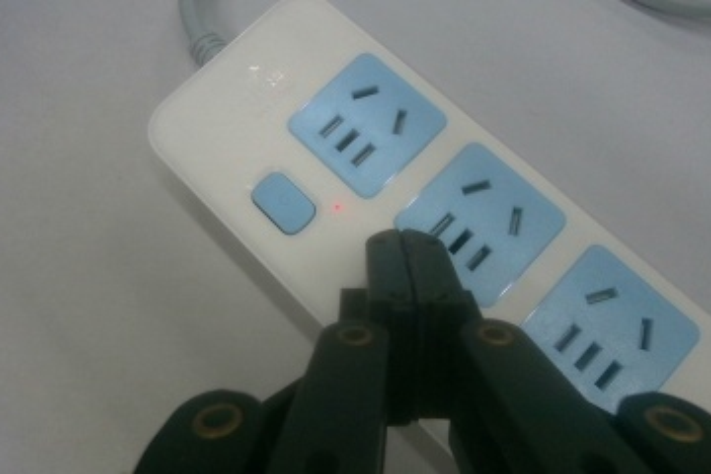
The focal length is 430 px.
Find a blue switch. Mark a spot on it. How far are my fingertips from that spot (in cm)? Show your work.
Where the fingertips would meet: at (396, 261), depth ~ 11.2 cm
Blue switch: at (283, 204), depth ~ 11.8 cm
Ahead = object depth - fingertip depth = 11.8 - 11.2 = 0.6 cm
Right of the fingertips ~ -3.0 cm
Down from the fingertips ~ -1.5 cm
Total distance = sqrt(ahead**2 + right**2 + down**2) = sqrt(0.6**2 + (-3.0)**2 + (-1.5)**2) = 3.4 cm
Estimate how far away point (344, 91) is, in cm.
12.4
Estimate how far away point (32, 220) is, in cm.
15.0
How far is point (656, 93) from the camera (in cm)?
15.3
